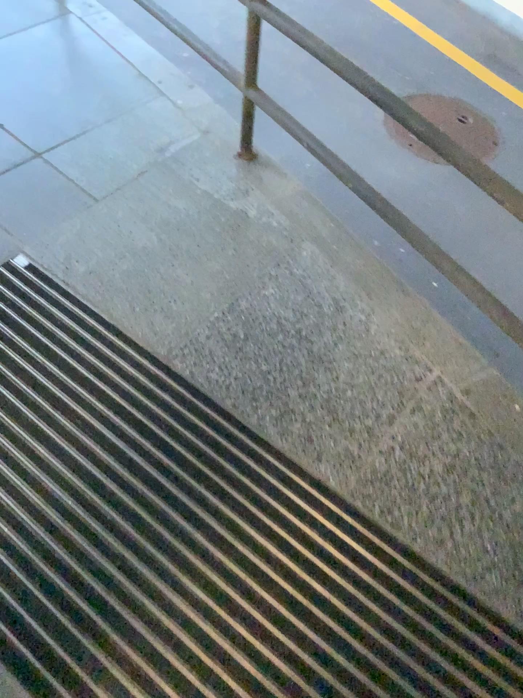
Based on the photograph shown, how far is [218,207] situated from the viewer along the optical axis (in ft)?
5.83

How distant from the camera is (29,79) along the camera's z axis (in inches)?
82.8

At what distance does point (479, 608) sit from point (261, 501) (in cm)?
47

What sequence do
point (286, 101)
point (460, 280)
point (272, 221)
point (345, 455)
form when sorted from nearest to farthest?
point (345, 455) → point (460, 280) → point (272, 221) → point (286, 101)

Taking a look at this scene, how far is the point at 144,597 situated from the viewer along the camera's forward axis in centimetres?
110

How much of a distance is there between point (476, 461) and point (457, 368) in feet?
0.86

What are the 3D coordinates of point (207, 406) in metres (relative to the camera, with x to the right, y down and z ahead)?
(-0.12, 0.15, 1.36)

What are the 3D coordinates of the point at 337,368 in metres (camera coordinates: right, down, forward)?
(0.19, 0.07, 1.45)

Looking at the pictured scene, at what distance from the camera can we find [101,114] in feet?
6.59

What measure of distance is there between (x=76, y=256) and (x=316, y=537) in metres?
0.98

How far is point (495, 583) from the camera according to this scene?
46.0 inches

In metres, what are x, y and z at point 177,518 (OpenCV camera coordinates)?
(-0.17, 0.36, 1.20)

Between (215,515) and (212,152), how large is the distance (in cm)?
123

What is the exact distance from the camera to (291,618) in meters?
1.10

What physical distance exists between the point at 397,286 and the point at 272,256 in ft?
1.22

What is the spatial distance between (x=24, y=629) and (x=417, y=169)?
3.25 m

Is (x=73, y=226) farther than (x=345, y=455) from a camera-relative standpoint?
Yes

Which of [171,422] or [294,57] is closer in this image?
[171,422]

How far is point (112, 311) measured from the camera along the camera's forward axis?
4.91 ft

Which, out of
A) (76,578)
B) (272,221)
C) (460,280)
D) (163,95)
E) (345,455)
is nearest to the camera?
(76,578)

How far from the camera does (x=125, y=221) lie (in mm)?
1705

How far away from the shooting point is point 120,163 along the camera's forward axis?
1860 millimetres

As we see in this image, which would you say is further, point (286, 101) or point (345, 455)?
point (286, 101)
